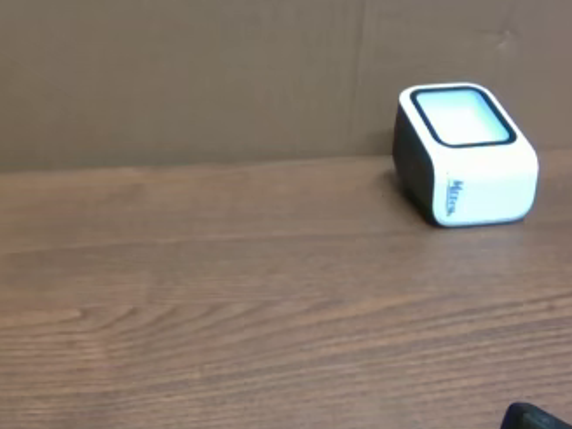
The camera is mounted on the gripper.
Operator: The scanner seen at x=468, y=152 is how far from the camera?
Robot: 19.5 inches
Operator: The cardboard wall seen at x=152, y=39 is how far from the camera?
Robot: 22.2 inches
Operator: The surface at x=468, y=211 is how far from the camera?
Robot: 20.0 inches
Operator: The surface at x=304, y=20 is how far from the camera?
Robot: 22.8 inches
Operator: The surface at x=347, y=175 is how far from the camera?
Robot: 23.8 inches
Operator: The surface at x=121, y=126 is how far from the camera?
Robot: 23.6 inches
